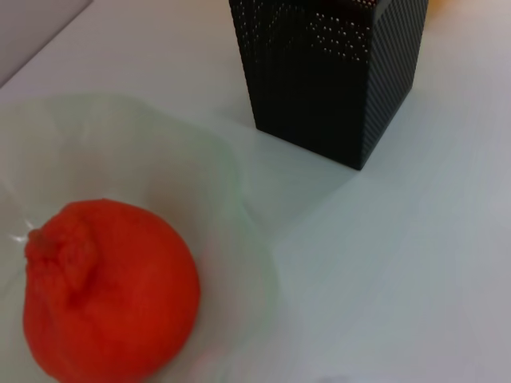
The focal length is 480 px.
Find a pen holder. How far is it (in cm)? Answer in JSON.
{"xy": [329, 73], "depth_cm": 22.4}
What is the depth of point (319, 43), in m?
0.21
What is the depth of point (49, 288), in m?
0.19
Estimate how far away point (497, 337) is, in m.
0.22
